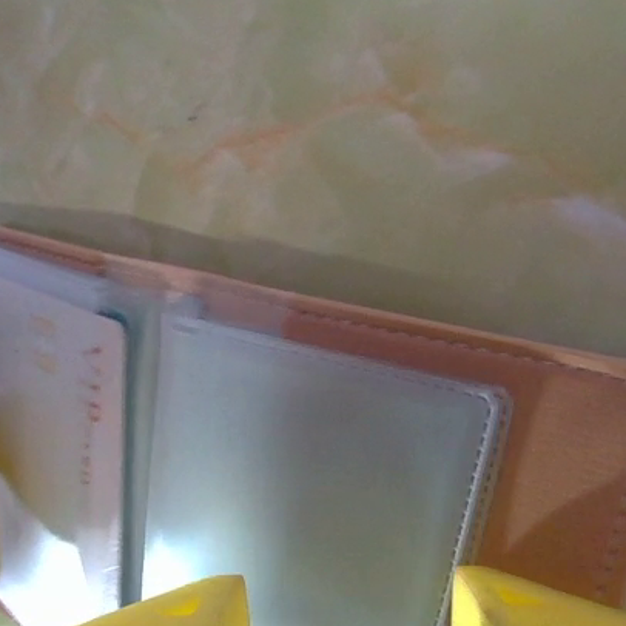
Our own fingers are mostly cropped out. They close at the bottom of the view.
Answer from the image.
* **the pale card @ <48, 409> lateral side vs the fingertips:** left
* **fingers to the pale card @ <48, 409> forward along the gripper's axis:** 4.8 cm
